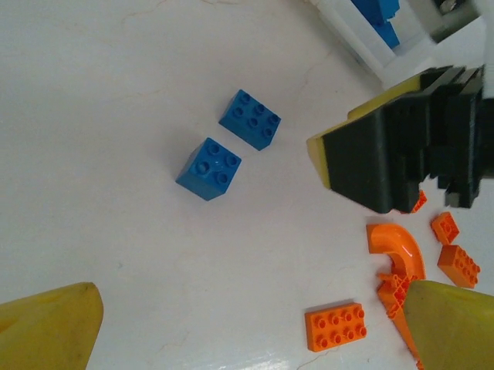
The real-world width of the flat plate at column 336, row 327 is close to 32mm.
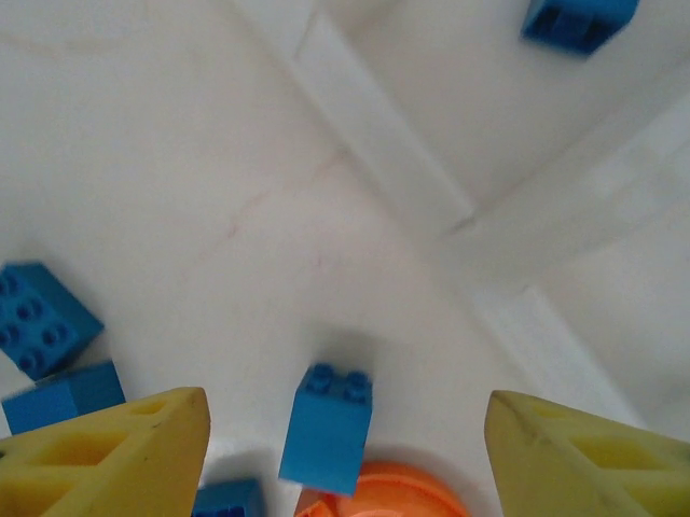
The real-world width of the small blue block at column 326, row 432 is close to 32mm.
